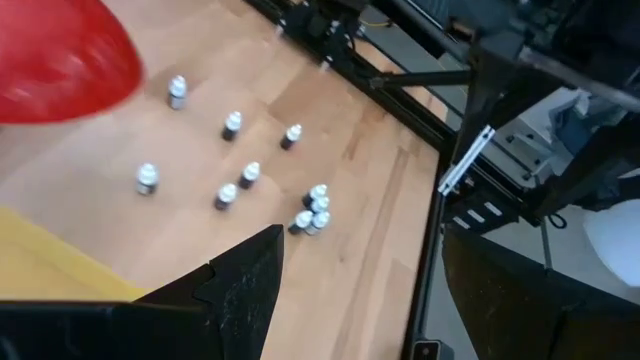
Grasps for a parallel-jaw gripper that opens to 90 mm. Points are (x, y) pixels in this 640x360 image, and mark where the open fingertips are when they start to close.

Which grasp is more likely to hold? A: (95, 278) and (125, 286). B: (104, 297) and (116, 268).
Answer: B

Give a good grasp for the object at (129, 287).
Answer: [[104, 300], [127, 273]]

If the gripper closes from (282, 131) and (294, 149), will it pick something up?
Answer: Yes

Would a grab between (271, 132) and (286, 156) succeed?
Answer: No

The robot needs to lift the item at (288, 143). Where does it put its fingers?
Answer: [[276, 124], [300, 157]]

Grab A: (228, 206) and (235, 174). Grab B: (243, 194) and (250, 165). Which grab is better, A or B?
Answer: B

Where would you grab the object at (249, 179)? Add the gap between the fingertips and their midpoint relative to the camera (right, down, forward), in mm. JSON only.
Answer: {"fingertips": [[234, 177], [258, 181]], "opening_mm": 31, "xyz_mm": [-96, -5, 408]}

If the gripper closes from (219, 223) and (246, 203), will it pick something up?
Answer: No

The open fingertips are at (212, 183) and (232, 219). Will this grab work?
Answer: Yes

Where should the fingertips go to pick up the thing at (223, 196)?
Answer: [[197, 194], [248, 206]]

